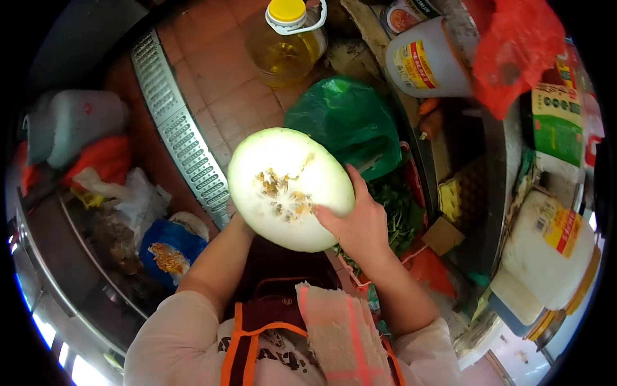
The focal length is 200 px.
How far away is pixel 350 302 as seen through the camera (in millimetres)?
212

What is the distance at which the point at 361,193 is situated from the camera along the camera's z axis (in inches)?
9.77

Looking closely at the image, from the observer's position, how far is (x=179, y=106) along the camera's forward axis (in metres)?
0.77

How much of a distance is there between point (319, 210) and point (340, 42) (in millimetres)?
732

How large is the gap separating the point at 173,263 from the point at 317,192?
831 mm

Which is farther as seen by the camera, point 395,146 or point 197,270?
point 395,146

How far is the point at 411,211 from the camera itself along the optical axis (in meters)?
0.63

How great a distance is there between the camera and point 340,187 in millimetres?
253

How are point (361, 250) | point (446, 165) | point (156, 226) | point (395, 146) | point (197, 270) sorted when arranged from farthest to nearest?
point (156, 226)
point (446, 165)
point (395, 146)
point (197, 270)
point (361, 250)

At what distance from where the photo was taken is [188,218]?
0.87m

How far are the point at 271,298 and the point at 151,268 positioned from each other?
0.79m

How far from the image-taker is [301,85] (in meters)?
0.79

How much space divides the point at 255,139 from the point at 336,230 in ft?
0.55

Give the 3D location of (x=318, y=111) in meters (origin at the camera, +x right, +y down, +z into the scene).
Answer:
(0.033, -0.236, 0.590)

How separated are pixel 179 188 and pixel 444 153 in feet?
3.87

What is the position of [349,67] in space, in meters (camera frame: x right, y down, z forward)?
(0.164, -0.474, 0.668)

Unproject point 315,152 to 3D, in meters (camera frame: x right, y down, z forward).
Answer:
(0.010, -0.045, 0.249)

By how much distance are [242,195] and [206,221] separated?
82.0 cm

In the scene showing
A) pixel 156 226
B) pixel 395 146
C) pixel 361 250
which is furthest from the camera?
pixel 156 226

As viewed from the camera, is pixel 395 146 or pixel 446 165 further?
pixel 446 165

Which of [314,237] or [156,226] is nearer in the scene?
[314,237]

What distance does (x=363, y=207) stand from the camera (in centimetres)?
23.5

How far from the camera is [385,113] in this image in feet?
1.41
